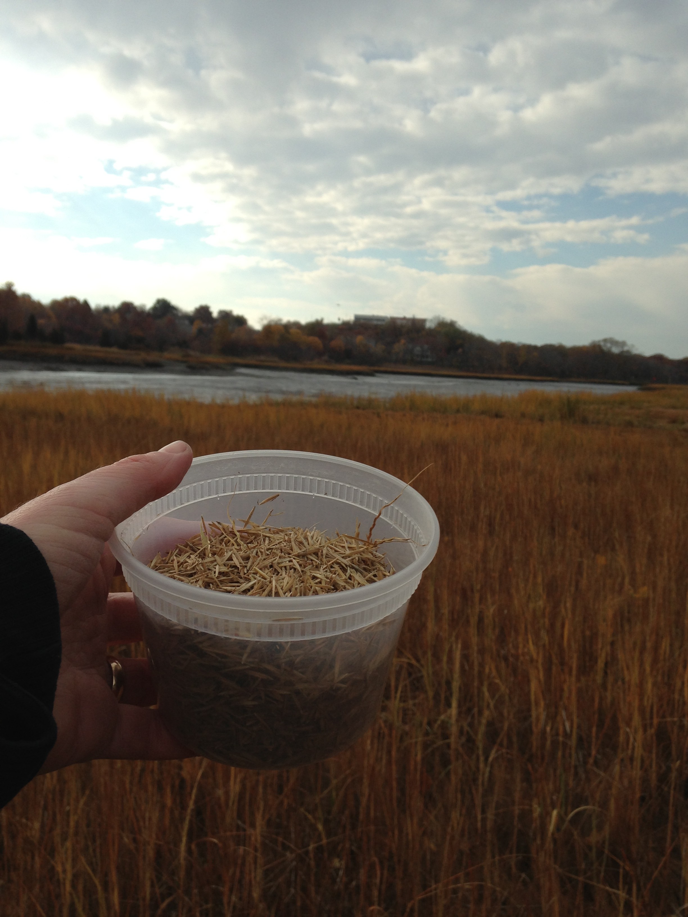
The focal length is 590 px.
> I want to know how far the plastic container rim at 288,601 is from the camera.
Approximately 0.187 m.
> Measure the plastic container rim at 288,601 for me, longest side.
I'd put the plastic container rim at 288,601 at 0.107 m.
